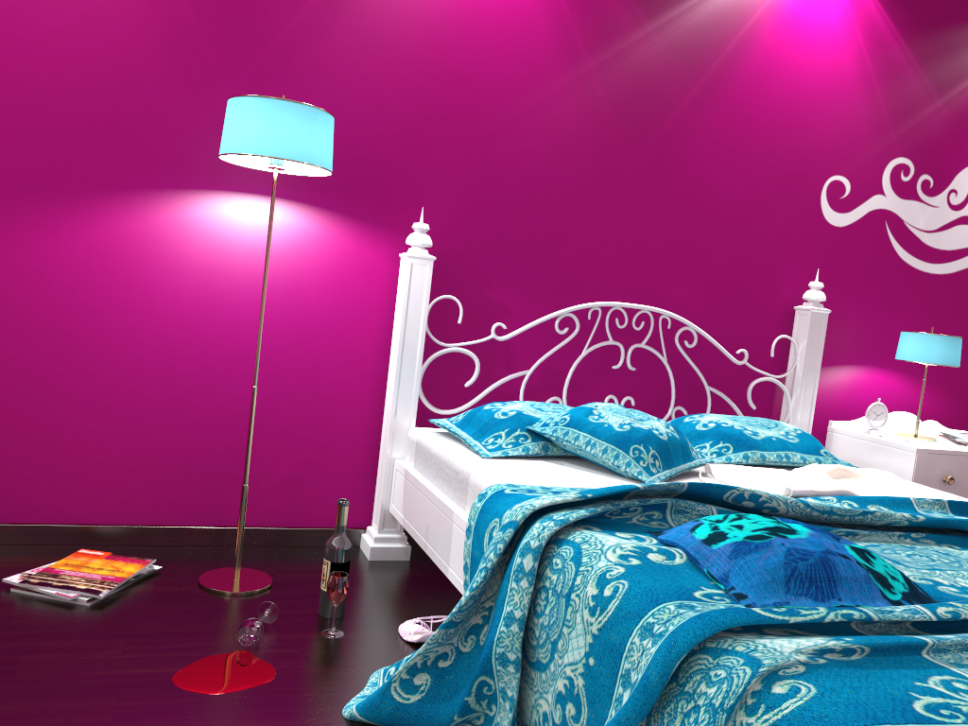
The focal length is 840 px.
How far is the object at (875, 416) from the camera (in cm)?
325.0
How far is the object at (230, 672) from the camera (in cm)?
181.8
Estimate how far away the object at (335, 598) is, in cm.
208.3
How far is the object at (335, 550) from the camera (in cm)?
220.7
